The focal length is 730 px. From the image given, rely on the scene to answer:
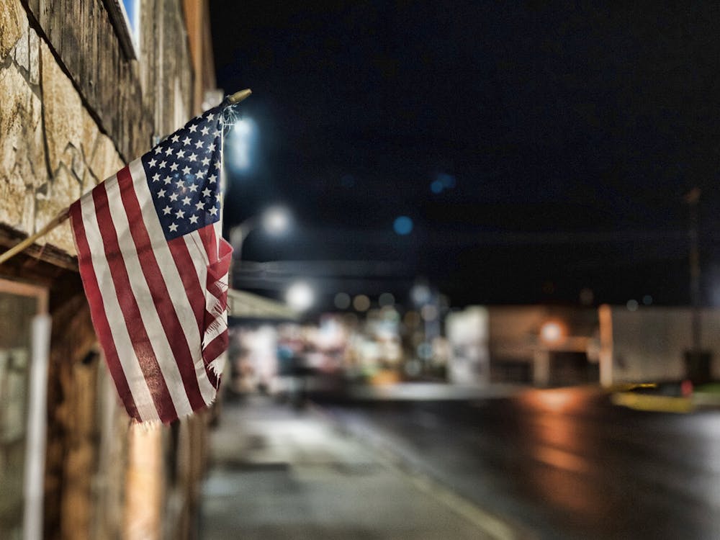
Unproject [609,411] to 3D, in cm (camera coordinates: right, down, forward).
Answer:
(1046, 593, 3042)

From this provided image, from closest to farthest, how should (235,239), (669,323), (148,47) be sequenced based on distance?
(148,47) → (235,239) → (669,323)

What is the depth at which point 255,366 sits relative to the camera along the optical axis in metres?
23.9

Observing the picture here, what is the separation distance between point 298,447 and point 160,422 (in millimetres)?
16080

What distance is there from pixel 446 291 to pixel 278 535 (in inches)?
2393

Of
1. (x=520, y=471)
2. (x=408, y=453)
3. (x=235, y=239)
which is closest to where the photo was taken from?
(x=520, y=471)

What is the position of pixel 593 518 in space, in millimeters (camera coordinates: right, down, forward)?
(3801, 4036, 11805)

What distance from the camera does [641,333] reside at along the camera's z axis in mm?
46625

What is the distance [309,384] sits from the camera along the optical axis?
54.6 meters

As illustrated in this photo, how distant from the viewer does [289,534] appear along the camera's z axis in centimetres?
977

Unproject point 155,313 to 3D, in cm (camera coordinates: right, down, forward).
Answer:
(-84, 18, 298)

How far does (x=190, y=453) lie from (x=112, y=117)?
22.6ft

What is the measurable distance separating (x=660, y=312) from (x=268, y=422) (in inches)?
1255

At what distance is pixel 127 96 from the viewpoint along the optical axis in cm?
501

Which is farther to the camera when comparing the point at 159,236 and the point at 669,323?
the point at 669,323

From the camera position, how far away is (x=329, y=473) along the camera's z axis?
14.8 m

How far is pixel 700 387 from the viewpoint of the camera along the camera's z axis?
36844mm

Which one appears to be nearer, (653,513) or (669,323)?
(653,513)

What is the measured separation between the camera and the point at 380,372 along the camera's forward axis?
7869cm

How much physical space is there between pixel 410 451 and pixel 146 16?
15.7 m

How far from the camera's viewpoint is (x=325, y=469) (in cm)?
1522

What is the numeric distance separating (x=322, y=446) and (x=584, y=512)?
8.38m

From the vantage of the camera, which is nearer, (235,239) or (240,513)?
(240,513)
